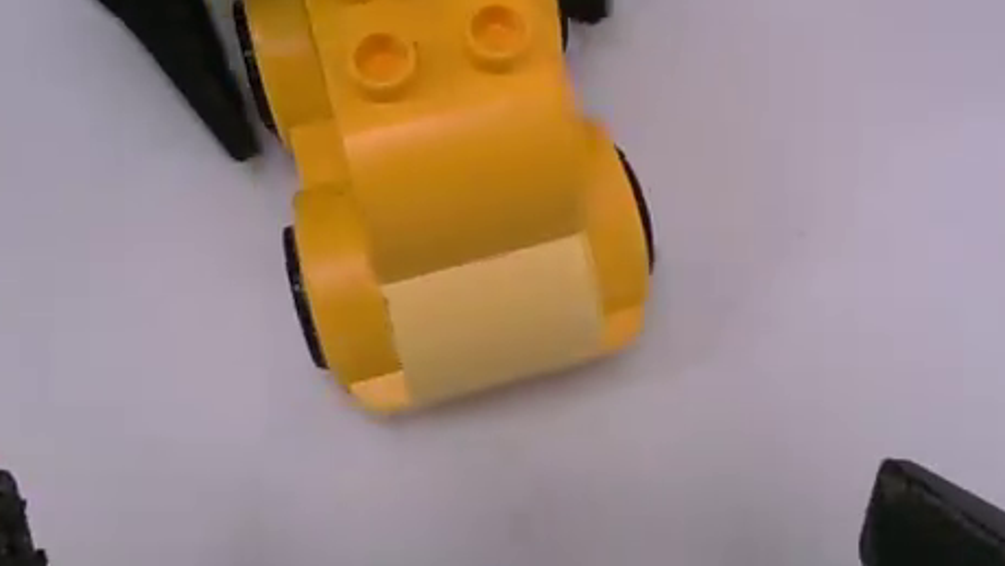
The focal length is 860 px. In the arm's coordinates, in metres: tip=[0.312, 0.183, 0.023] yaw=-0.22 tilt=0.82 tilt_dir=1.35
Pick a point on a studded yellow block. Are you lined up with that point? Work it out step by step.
Studded yellow block: at (470, 237)
Spot straight below the gripper: (451, 523)
Error right in the image ≈ 0.004 m
Error up in the image ≈ 0.038 m
Image right, in the arm's axes = (cos(yaw), sin(yaw)) = (cos(-0.22), sin(-0.22)) = (0.976, -0.218)
Image up, in the arm's axes = (-sin(yaw), cos(yaw)) = (0.218, 0.976)
Move = error right × image right + error up × image up = 0.004 × (0.976, -0.218) + 0.038 × (0.218, 0.976) = (0.012, 0.036) m
New position = tip + move = (0.312, 0.183) + (0.012, 0.036) = (0.324, 0.219) m
Length of the move = √(0.012² + 0.036²) = 0.038 m
Lined up (within 0.02 m)? 0.038 ≥ 0.02, so no
